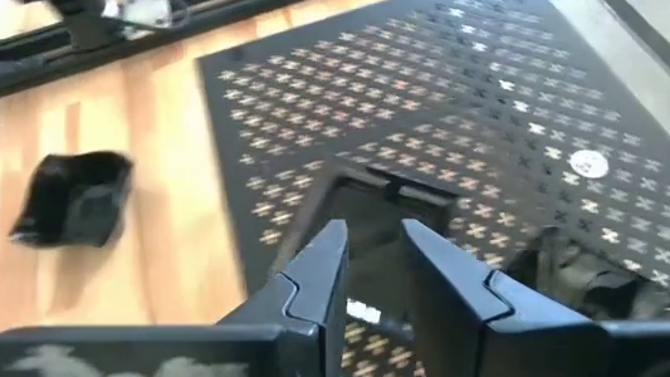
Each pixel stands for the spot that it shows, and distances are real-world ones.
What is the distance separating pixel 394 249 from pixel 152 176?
30.4 centimetres

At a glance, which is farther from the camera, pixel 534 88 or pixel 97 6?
pixel 97 6

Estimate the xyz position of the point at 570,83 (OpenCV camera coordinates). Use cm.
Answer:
(13.1, -5.8, 22.1)

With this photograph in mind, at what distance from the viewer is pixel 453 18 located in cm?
25.4

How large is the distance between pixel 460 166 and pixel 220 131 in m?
0.135

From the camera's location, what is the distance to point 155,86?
1.517 ft

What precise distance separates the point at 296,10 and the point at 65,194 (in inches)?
12.51

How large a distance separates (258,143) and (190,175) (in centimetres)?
20.3

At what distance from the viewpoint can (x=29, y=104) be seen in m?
0.473

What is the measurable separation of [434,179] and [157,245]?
278mm

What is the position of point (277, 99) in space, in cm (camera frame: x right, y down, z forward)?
(-3.4, -5.3, 24.1)

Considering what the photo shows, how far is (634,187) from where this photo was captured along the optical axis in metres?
0.191

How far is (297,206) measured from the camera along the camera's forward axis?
0.690ft

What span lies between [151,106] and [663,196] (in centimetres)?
45.2

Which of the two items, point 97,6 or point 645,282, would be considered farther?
point 97,6

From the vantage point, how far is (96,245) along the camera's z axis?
0.352 meters

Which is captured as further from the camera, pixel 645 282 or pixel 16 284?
pixel 16 284

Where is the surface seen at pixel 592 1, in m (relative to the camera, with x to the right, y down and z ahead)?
(1.050, -0.760, 1.600)

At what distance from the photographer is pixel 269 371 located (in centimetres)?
3.5

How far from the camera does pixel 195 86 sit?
0.455m

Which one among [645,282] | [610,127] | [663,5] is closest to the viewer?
[645,282]

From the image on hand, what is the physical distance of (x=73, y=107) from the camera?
46.4cm

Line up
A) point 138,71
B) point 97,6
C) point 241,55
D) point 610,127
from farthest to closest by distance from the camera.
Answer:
point 138,71 > point 97,6 > point 241,55 > point 610,127
